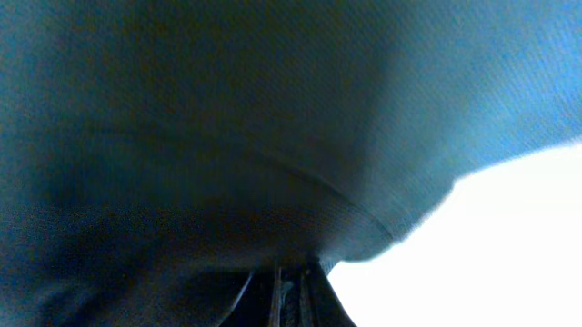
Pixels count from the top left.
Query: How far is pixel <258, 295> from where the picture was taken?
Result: 6.5 centimeters.
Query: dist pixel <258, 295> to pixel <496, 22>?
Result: 8.7 centimeters.
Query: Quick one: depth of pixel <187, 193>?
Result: 8.7 centimeters.
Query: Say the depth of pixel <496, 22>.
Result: 7.3 centimeters.
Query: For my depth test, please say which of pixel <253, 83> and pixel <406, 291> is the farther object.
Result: Pixel <406, 291>.
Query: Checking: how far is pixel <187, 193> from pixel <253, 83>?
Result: 3.8 centimeters.
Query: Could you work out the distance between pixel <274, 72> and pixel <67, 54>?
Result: 4.8 centimeters.
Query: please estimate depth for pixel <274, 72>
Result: 7.5 centimeters.
